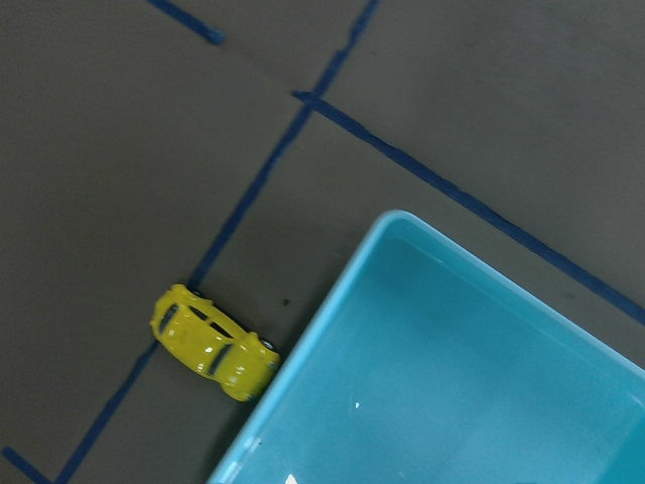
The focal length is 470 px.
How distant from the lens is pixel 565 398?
0.351 metres

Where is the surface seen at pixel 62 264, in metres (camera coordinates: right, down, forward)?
(-0.224, 0.021, 0.400)

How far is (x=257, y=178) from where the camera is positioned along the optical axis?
0.382 meters

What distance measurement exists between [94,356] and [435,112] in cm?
34.8

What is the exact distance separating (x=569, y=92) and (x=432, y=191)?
0.127 m

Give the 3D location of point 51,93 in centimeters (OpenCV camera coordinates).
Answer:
(-23.6, -12.8, 40.3)

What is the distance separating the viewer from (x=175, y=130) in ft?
1.281

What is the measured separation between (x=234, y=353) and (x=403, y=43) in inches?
10.85

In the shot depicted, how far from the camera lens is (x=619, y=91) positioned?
13.87 inches

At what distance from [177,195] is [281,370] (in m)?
0.167

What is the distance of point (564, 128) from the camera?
35.7cm

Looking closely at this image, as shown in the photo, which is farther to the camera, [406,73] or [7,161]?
[7,161]

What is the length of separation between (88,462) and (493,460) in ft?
1.093

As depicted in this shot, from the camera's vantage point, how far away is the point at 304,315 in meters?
0.376

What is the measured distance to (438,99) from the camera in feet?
1.208

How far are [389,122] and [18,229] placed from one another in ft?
1.086

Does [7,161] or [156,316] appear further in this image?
[7,161]

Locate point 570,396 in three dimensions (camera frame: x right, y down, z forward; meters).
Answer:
(0.186, 0.118, 0.350)

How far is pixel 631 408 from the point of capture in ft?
1.134

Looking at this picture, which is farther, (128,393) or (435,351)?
(128,393)

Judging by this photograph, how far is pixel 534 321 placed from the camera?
13.78 inches
